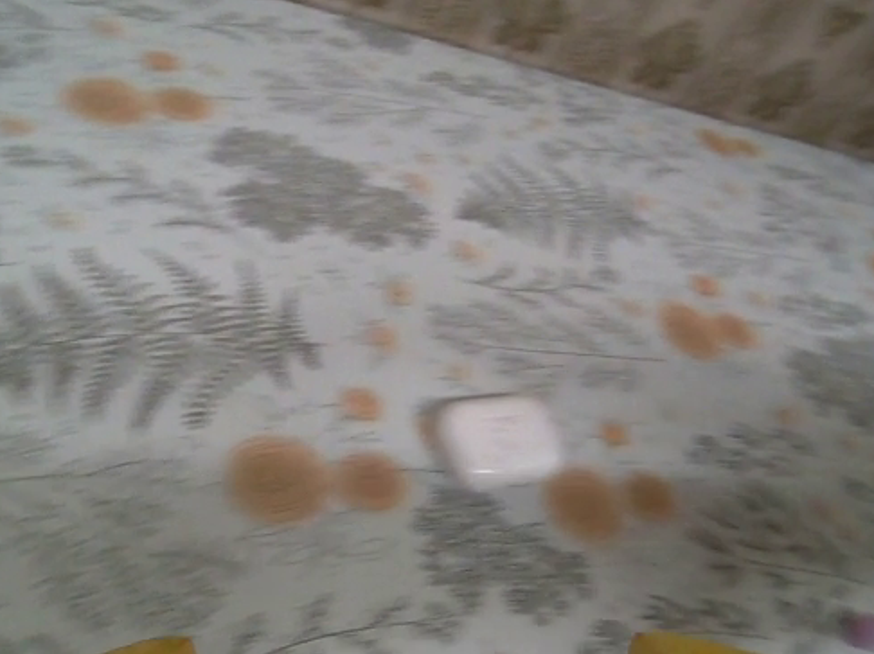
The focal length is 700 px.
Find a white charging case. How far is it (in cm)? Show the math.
Pixel: (500, 442)
Edges: (490, 395), (505, 484)
Span in the image = √((505 − 490)² + (484 − 395)²) = 90 px
Actual span ≈ 4.2 cm
Distance = focal length × actual span ÷ span in the image = 700 × 4.2 ÷ 90 = 32.7 cm
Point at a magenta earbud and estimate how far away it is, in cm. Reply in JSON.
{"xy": [864, 629], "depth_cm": 34.2}
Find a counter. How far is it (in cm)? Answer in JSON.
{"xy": [89, 193], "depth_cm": 33.6}
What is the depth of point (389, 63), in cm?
49.5
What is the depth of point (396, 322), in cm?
35.9
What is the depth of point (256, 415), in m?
0.300
